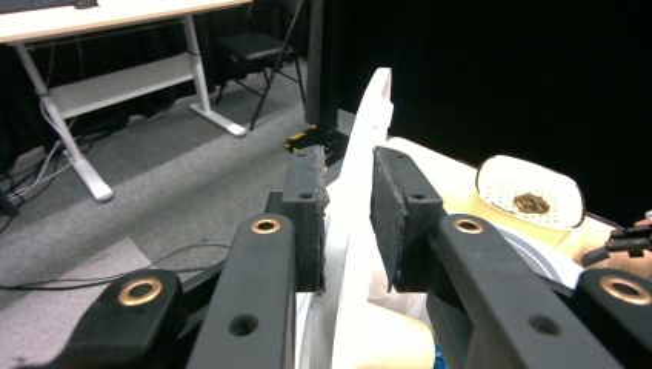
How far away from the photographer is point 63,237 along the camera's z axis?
1.352 metres

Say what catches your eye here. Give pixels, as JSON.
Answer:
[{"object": "lid", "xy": [357, 191]}]

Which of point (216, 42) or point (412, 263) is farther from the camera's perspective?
point (216, 42)

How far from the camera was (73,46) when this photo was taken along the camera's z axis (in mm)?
1598

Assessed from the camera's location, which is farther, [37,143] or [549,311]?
[37,143]

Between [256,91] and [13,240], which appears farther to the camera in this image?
[256,91]

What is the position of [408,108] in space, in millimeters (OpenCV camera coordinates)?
(396, -369, 1609)

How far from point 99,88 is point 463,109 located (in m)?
1.744

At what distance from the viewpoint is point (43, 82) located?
1.450m

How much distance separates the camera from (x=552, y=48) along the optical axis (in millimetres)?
1113

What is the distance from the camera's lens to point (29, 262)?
1.256 m

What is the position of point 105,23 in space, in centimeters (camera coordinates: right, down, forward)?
(-77.7, -56.6, 116.3)

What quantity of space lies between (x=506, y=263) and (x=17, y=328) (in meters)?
1.502

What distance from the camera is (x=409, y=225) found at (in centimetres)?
8.1

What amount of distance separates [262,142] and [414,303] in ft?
5.744

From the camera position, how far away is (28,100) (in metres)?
1.562

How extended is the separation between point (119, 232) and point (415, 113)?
4.651ft

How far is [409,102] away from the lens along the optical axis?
62.66 inches
